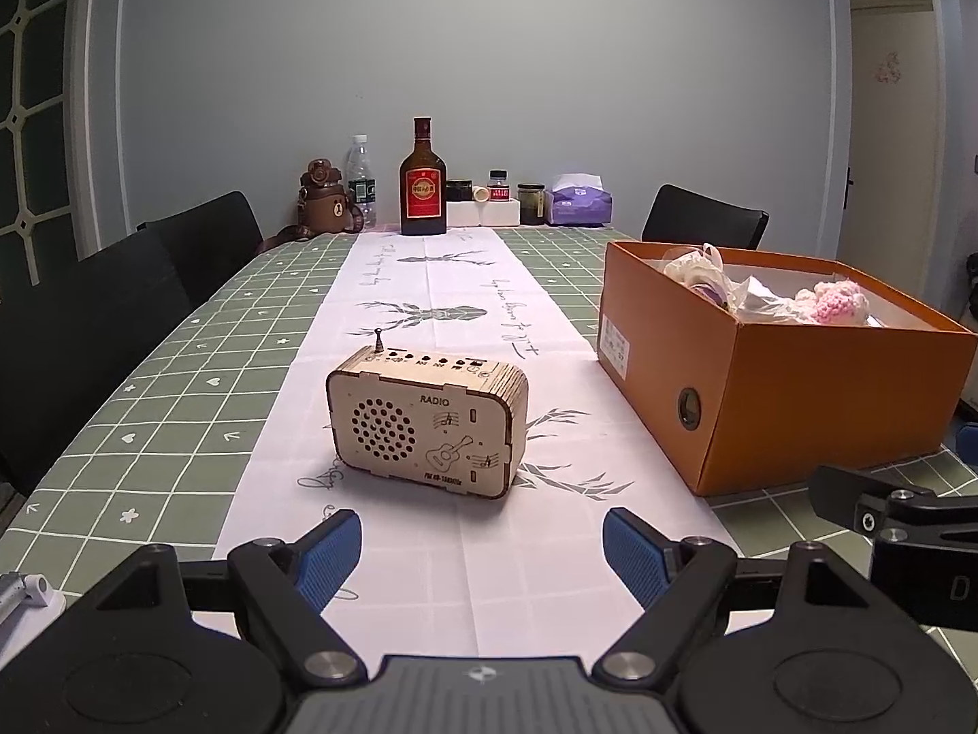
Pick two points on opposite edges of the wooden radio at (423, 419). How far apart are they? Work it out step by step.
Real size ≈ 8.0 cm
Endpoints: (408, 481), (440, 353)
Size in the image = √((440 - 408)² + (481 - 353)²) = 132 px
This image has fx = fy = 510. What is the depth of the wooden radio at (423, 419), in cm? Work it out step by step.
Distance from the camera = focal length × real size / size in the image = 510 × 8.0 / 132 = 30.9 cm
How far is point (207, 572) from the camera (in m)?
0.087
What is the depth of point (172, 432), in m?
0.356
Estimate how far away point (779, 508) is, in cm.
28.3
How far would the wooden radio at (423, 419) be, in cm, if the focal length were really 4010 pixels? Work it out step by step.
Distance from the camera = focal length × real size / size in the image = 4010 × 8.0 / 132 = 243.0 cm
